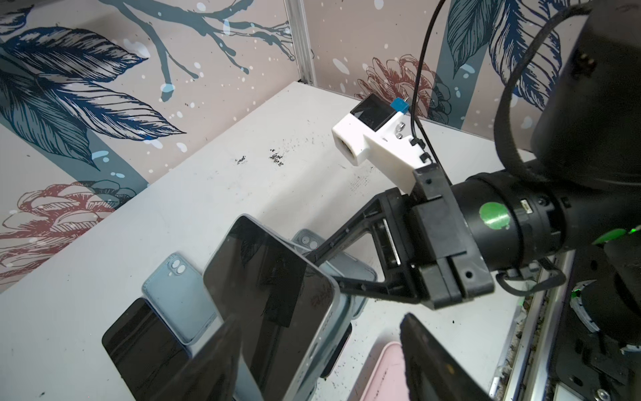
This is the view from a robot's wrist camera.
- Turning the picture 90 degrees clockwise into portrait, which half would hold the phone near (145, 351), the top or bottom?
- Top
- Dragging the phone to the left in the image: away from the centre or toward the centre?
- Away from the centre
